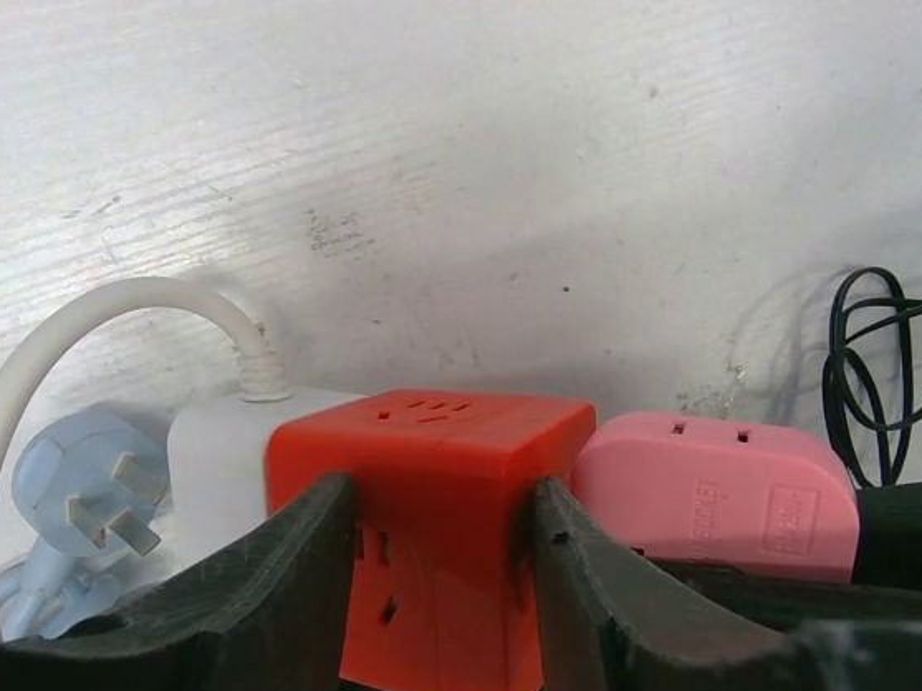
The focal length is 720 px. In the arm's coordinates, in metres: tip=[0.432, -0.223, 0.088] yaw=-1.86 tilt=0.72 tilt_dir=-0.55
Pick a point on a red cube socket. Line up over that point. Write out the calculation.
Red cube socket: pixel (447, 454)
Spot straight below the gripper: (441, 488)
Error right in the image ≈ 0.000 m
Error up in the image ≈ 0.009 m
Image right, in the arm's axes = (cos(yaw), sin(yaw)) = (cos(-1.86), sin(-1.86)) = (-0.285, -0.958)
Image up, in the arm's axes = (-sin(yaw), cos(yaw)) = (0.958, -0.285)
Move = error right · image right + error up · image up = 0.000 · (-0.285, -0.958) + 0.009 · (0.958, -0.285) = (0.009, -0.003) m
Target = tip + move = (0.432, -0.223) + (0.009, -0.003) = (0.441, -0.226) m
Distance to move = √(0.009² + (-0.003)²) = 0.009 m
Lined up before moving (within 0.02 m)? 0.009 < 0.02, so yes
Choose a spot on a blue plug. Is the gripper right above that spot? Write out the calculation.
Blue plug: pixel (91, 468)
Spot straight below the gripper: (441, 488)
Error right in the image ≈ -0.082 m
Error up in the image ≈ -0.006 m (measured in the arm's xy plane; from this camera angle, the point appears above the landing spot)
Image right, in the arm's axes = (cos(yaw), sin(yaw)) = (cos(-1.86), sin(-1.86)) = (-0.285, -0.958)
Image up, in the arm's axes = (-sin(yaw), cos(yaw)) = (0.958, -0.285)
Move = error right · image right + error up · image up = -0.082 · (-0.285, -0.958) + (-0.006) · (0.958, -0.285) = (0.018, 0.080) m
Target = tip + move = (0.432, -0.223) + (0.018, 0.080) = (0.450, -0.143) m
Distance to move = √(0.018² + 0.080²) = 0.082 m
Lined up (within 0.02 m)? 0.082 ≥ 0.02, so no
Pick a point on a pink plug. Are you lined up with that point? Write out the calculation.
Pink plug: pixel (705, 489)
Spot straight below the gripper: (441, 488)
Error right in the image ≈ 0.051 m
Error up in the image ≈ 0.002 m
Image right, in the arm's axes = (cos(yaw), sin(yaw)) = (cos(-1.86), sin(-1.86)) = (-0.285, -0.958)
Image up, in the arm's axes = (-sin(yaw), cos(yaw)) = (0.958, -0.285)
Move = error right · image right + error up · image up = 0.051 · (-0.285, -0.958) + 0.002 · (0.958, -0.285) = (-0.013, -0.049) m
Target = tip + move = (0.432, -0.223) + (-0.013, -0.049) = (0.419, -0.272) m
Distance to move = √((-0.013)² + (-0.049)²) = 0.051 m
Lined up (within 0.02 m)? 0.051 ≥ 0.02, so no
